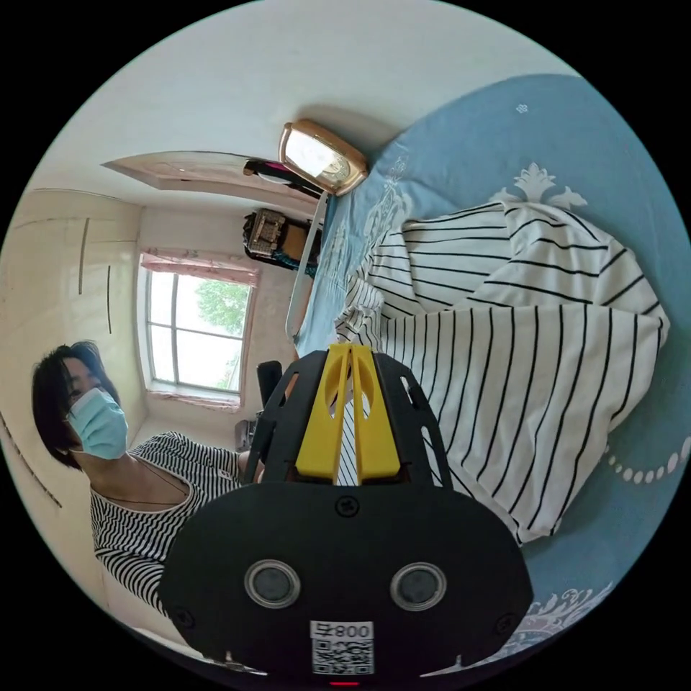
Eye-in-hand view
### Which one is more distant from the lens: the spot at pixel (x=495, y=420) or the spot at pixel (x=214, y=304)?
spot at pixel (x=214, y=304)

### The spot at pixel (x=178, y=258) is how far from the camera? Measure in cm. Digits only.
324.9

### Could you estimate how much farther the spot at pixel (x=436, y=322) is from the camera than the spot at pixel (x=482, y=431)? Measure in cm. Digits only.
13.4

### Estimate how far from the lens the spot at pixel (x=453, y=267) is. Measure in cm. Digits only.
36.4

### Work out how far the spot at pixel (x=349, y=206) is from the camera's viewpoint. Measure in cm. Digits only.
104.0

